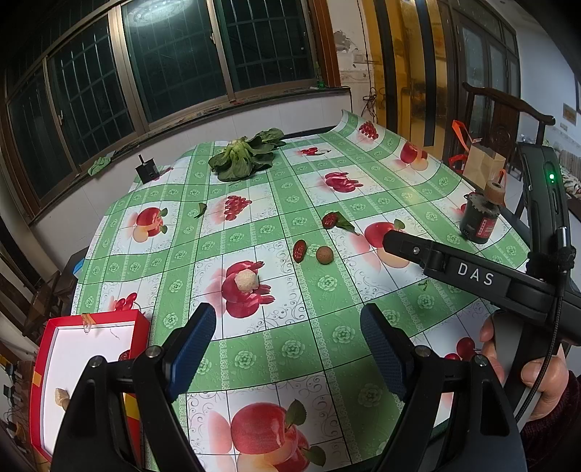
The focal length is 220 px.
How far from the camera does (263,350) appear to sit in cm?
20.4

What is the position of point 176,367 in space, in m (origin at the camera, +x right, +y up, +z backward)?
(-0.042, -0.046, -0.068)

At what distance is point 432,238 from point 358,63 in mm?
1500

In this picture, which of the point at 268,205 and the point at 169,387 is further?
the point at 268,205

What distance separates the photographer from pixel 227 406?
0.537 ft

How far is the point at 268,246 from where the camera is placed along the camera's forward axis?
1.037 ft

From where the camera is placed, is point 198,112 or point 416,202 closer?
point 416,202

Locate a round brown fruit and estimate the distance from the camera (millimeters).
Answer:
[324,255], 265 millimeters

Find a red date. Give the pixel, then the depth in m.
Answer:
(300, 251), 0.283 m

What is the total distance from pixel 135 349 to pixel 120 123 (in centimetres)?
164.3

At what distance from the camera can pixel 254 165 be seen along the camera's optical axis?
1.663 feet

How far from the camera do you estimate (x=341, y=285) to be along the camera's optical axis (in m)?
0.248

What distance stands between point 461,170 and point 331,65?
1.100 m

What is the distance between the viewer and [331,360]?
0.186 metres

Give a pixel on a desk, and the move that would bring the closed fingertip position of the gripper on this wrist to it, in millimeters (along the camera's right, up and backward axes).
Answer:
(327, 327), offset (40, -47, -83)

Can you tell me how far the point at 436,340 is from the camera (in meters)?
0.174

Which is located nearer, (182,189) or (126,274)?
(126,274)

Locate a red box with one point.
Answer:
(72, 354)

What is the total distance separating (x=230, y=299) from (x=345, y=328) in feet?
0.449

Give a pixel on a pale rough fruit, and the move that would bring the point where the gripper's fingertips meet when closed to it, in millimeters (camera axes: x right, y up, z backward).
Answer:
[247, 280], offset (-47, -6, -123)

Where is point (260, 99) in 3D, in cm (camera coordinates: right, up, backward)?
(-16.5, 87.2, -112.7)

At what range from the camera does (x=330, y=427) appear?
139mm
